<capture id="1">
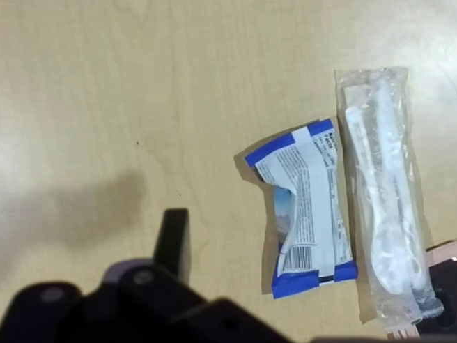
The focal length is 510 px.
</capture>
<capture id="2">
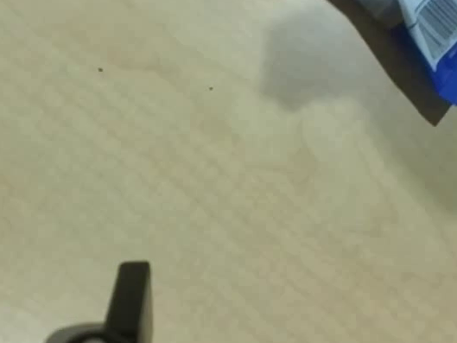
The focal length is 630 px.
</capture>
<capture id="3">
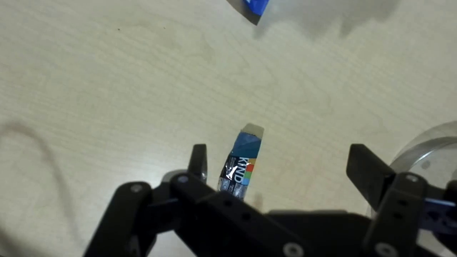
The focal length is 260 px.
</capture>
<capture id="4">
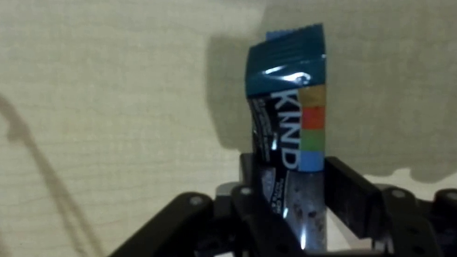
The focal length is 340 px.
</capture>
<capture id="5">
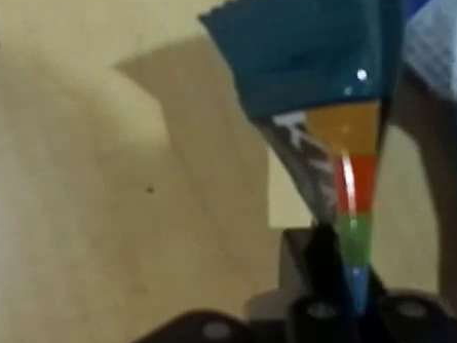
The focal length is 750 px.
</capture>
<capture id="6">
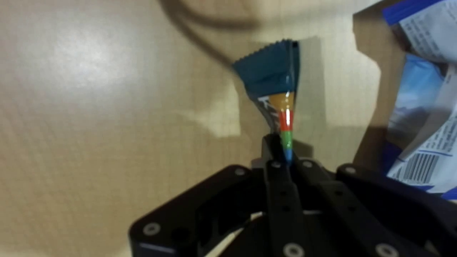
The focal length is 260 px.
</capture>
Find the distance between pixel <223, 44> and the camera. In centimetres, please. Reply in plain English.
Roughly 15.5 centimetres from the viewpoint.

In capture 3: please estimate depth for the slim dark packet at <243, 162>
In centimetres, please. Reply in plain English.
32.8 centimetres from the camera.

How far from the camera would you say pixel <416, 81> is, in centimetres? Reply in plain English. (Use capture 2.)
Pixel <416, 81> sits about 30.8 centimetres away.

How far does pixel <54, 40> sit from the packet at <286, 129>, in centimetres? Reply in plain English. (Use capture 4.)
~13.7 centimetres

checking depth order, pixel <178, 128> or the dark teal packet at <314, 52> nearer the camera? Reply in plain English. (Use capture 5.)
The dark teal packet at <314, 52> is the nearer one.

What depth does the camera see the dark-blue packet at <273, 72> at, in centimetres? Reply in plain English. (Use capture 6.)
13.1 centimetres.

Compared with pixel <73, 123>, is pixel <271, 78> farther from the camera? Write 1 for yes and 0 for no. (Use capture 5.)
0

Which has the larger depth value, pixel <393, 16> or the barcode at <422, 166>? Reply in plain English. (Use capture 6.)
Farther: the barcode at <422, 166>

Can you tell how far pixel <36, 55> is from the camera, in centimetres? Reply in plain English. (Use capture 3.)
About 30.8 centimetres from the camera.

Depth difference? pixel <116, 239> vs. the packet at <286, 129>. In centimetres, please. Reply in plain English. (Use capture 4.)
by 6.9 centimetres

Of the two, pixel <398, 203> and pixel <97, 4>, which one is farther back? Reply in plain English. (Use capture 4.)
Pixel <97, 4> is farther.

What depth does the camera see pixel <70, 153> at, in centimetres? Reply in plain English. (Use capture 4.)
Close to 19.7 centimetres.

